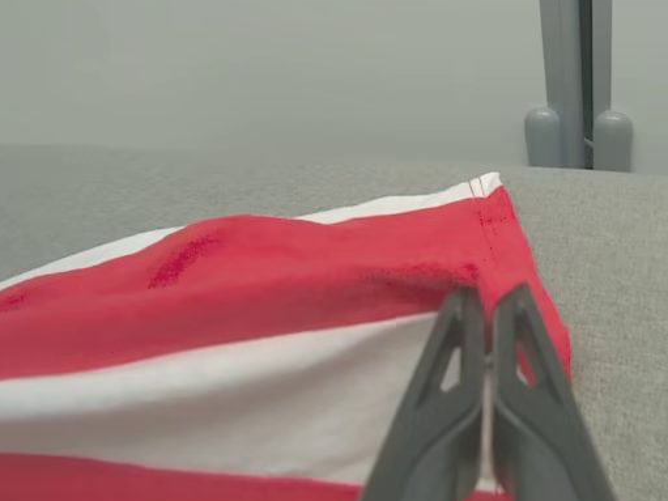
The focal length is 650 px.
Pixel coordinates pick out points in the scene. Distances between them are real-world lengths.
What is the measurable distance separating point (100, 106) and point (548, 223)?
81.0 cm

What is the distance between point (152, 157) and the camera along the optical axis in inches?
19.24

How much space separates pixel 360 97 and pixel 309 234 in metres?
0.468

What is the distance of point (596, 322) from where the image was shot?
0.241 metres

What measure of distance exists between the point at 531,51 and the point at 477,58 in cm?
5.7

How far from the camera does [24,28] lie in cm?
93.6

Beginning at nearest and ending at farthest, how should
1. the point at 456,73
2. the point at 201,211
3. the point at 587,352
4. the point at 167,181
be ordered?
the point at 587,352 < the point at 201,211 < the point at 167,181 < the point at 456,73

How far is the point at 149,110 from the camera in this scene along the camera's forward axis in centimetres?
93.2

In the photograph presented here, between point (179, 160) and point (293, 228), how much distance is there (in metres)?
0.175

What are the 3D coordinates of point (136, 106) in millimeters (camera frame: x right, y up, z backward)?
(-257, 193, -939)

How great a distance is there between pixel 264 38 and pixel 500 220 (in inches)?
20.94

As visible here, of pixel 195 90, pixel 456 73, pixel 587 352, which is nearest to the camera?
pixel 587 352

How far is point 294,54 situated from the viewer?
0.758m

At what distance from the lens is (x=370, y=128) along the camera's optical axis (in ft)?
2.544

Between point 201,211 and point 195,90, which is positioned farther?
point 195,90

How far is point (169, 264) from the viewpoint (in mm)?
307

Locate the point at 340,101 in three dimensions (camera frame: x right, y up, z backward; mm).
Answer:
(9, 174, -770)

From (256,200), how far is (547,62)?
1.229 feet

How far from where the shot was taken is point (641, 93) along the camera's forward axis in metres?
0.586

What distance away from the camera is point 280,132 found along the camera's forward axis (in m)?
0.845

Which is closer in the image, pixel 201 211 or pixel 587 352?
pixel 587 352

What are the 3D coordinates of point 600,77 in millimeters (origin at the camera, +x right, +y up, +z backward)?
(260, 172, -598)

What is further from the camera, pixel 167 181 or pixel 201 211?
pixel 167 181
